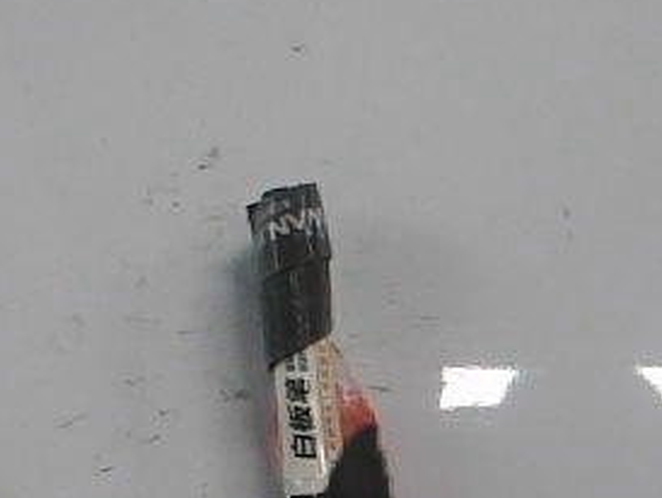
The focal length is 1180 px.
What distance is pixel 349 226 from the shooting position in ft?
1.103

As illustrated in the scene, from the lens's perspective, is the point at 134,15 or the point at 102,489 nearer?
the point at 102,489

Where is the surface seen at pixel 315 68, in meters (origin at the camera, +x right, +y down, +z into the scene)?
(-0.005, -0.052, 0.345)

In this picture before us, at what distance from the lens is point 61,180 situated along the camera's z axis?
340 millimetres

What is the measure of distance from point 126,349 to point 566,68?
0.487 ft

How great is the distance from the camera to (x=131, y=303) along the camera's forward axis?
1.093 ft

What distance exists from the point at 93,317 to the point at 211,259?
3.7cm

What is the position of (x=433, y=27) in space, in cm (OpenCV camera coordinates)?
(3.0, -6.4, 34.7)

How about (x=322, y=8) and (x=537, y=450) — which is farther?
(x=322, y=8)

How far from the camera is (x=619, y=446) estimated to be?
0.324 m

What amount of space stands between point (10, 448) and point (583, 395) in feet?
0.524

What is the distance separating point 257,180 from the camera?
339mm

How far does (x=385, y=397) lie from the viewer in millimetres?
328

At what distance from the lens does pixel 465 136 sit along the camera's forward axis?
1.117ft

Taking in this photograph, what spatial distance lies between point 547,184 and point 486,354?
0.168ft

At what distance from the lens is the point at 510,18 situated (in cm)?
34.7

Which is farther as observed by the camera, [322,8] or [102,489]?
[322,8]

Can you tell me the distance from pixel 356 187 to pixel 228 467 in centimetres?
8.7

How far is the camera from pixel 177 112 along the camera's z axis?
343 millimetres

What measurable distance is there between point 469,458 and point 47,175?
0.472ft

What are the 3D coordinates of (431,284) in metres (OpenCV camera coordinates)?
(0.028, 0.010, 0.333)
